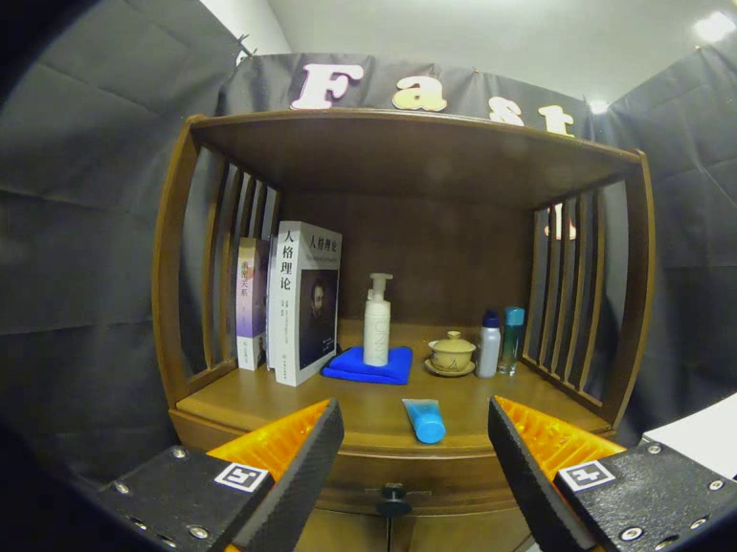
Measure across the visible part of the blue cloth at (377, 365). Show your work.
Physical size ≈ 13.9 cm
Edges: (326, 365), (411, 365)
Size in the image = 411 - 326 = 85 px
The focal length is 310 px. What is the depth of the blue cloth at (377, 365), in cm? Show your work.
Depth = focal length × physical size / size in the image = 310 × 13.9 / 85 = 50.7 cm
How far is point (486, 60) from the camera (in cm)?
131.2
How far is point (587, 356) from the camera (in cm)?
38.2
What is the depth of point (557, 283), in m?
0.52
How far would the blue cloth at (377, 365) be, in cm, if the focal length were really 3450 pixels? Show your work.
Depth = focal length × physical size / size in the image = 3450 × 13.9 / 85 = 564.2 cm
